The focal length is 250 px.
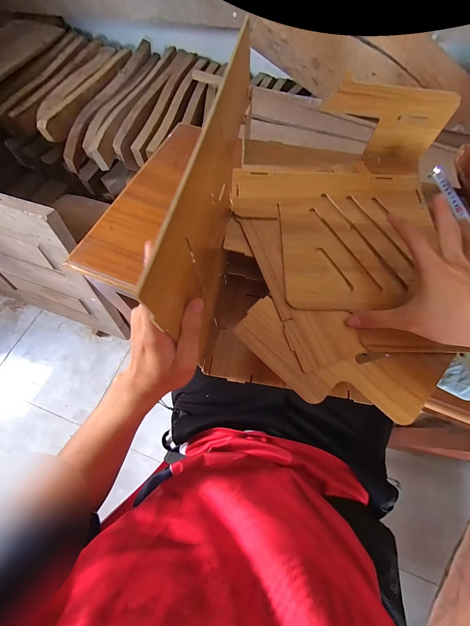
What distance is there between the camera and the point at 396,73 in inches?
30.84

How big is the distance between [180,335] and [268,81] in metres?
1.170

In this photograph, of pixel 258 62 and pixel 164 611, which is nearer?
pixel 164 611

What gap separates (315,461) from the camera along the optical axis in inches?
15.68

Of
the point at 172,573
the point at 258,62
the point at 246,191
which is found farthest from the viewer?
the point at 258,62

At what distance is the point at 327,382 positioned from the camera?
28.6cm

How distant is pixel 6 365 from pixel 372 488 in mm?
1415

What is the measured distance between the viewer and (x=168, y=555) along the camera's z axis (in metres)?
0.224

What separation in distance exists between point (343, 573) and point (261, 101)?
113.9 cm

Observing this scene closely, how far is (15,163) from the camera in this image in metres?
1.046

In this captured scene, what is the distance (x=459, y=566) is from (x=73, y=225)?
5.123ft

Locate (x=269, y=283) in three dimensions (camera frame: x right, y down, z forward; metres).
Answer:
(0.043, -0.037, 0.324)

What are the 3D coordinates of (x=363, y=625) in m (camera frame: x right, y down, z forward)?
(0.089, 0.217, 0.177)

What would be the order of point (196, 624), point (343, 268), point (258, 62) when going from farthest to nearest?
point (258, 62) > point (343, 268) > point (196, 624)

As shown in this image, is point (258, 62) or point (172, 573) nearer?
point (172, 573)

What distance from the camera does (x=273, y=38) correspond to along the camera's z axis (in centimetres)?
79.6

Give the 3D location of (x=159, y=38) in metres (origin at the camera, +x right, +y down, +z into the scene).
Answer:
(-0.295, -1.064, 0.987)

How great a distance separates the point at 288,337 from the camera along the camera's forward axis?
302 mm

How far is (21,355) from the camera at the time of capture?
113.4 centimetres

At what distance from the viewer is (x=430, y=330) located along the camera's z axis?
248 mm

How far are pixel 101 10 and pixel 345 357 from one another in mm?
1364

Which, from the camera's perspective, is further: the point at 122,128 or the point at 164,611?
the point at 122,128

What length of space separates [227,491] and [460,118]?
1.202 meters
